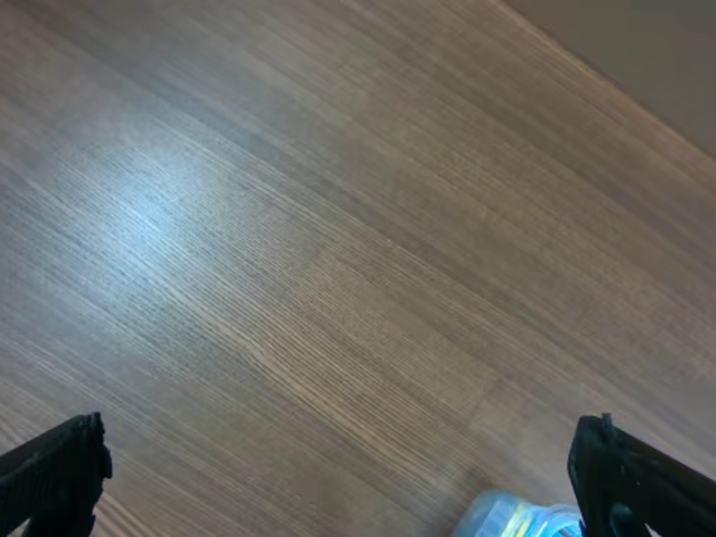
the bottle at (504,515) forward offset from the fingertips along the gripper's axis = 157 mm
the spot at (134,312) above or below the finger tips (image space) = above
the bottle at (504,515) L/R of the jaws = right
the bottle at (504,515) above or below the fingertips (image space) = below
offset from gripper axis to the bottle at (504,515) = 114 mm to the right, 231 mm down
